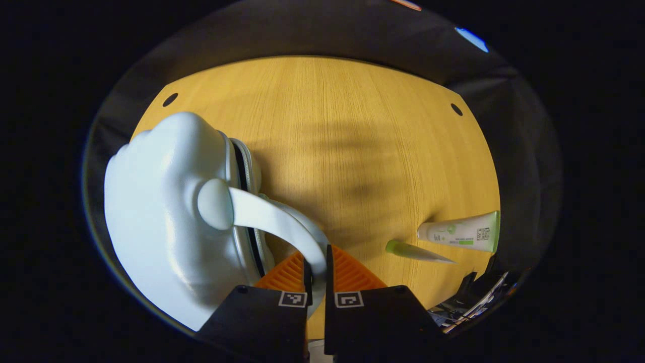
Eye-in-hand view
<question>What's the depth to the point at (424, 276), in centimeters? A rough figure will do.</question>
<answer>About 21 cm.</answer>
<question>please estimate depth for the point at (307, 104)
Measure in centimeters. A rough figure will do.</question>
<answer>Close to 24 cm.</answer>
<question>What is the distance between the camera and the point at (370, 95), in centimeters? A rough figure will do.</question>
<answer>26 cm or so.</answer>
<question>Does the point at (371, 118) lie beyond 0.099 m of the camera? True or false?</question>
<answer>true</answer>
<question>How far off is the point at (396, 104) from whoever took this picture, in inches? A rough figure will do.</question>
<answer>I'd estimate 10 in.</answer>
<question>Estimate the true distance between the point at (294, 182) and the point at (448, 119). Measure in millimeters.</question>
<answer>About 405 mm.</answer>
